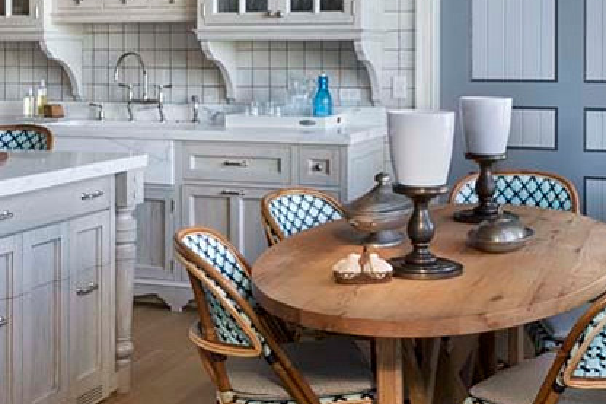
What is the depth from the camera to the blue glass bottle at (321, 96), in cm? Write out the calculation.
Opposite edges: (323, 74), (323, 117)
Actual size across the line of sight: about 22.0 cm
Apparent size = 117 - 74 = 43 px
Focal length: about 1000 px
Depth = focal length * actual size / apparent size = 1000 * 22.0 / 43 = 511.6 cm
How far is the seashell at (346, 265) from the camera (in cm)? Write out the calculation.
Opposite edges: (332, 268), (361, 268)
Actual size across the line of sight: about 7.2 cm
Apparent size = 361 - 332 = 29 px
Depth = focal length * actual size / apparent size = 1000 * 7.2 / 29 = 248.3 cm
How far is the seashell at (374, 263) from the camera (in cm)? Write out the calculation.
Opposite edges: (361, 259), (393, 272)
Actual size across the line of sight: about 8.5 cm
Apparent size = sqrt((393 - 361)^2 + (272 - 259)^2) = 35 px
Depth = focal length * actual size / apparent size = 1000 * 8.5 / 35 = 242.9 cm
